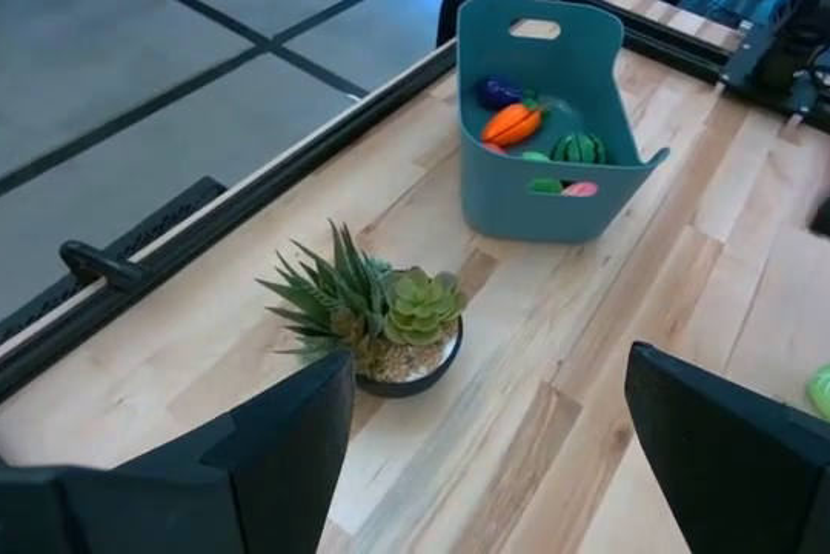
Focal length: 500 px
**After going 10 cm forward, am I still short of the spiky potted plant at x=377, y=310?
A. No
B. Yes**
B

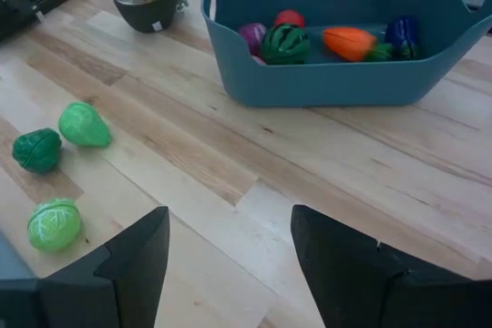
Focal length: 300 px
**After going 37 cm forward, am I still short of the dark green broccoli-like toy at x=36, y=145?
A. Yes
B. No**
B

